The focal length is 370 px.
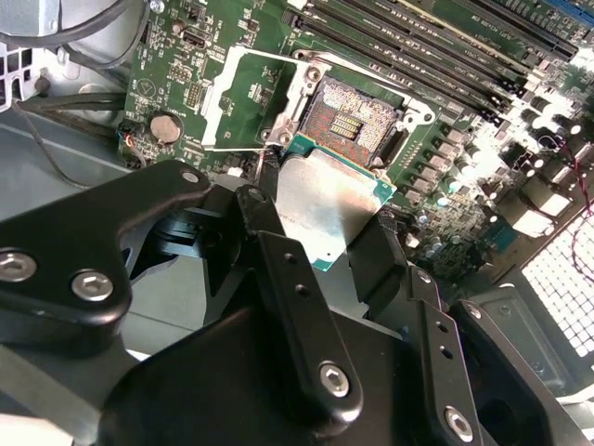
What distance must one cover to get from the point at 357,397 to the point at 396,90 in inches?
8.40

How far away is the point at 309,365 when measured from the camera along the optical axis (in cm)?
6.4

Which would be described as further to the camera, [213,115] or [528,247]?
[528,247]

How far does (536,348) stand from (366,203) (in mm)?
174

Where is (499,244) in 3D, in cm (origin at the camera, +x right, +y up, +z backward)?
(16.5, -1.9, -29.5)

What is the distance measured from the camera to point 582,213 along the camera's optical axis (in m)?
0.243

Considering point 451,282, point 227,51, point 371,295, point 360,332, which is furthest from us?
point 451,282

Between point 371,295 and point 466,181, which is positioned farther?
point 466,181

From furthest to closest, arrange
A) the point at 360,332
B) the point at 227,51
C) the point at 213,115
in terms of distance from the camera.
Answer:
the point at 213,115
the point at 227,51
the point at 360,332

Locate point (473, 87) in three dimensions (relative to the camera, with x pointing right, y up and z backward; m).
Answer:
(0.112, 0.084, -0.230)

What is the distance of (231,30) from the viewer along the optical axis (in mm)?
219

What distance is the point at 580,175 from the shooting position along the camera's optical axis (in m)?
0.250

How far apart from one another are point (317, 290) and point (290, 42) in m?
0.186

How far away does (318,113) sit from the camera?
0.243m

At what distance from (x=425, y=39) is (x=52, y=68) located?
246mm

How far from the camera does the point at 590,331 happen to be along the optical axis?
8.41 inches

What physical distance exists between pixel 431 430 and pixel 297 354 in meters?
0.029

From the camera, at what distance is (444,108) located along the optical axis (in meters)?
0.242

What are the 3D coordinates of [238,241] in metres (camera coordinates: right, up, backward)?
(-0.017, -0.006, -0.106)

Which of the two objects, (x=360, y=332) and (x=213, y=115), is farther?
(x=213, y=115)

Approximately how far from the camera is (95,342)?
61 millimetres

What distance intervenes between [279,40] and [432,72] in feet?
0.316

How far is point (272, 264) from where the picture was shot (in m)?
0.084
